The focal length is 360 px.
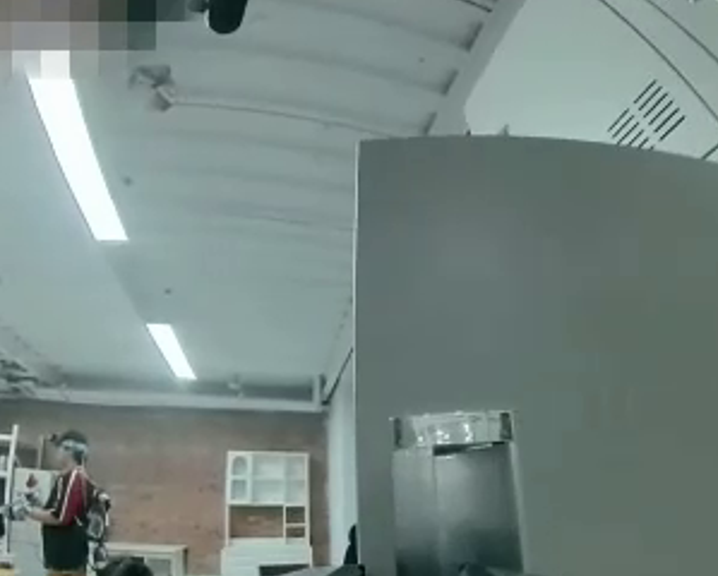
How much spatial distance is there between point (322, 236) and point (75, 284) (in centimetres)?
209.9

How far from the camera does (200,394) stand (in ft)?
14.24

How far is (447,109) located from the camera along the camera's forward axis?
1669mm

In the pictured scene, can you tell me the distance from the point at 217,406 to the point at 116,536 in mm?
2095

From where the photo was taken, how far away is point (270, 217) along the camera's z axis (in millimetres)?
2361

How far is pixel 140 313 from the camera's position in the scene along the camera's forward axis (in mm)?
3124

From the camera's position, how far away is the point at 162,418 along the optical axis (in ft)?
13.93

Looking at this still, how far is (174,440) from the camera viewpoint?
412.4 cm

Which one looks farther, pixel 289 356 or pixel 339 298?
pixel 289 356

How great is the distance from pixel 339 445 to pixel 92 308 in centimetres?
286.6

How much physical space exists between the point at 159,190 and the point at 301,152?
2.915ft

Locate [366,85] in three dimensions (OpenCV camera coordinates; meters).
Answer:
(0.016, -0.933, 1.658)

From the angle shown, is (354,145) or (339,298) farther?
(339,298)

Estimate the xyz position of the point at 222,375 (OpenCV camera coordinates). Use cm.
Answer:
(-175.5, 104.5, 444.9)

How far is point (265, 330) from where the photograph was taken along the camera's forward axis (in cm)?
357.6

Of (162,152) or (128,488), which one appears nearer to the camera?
(162,152)

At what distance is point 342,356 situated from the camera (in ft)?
12.36
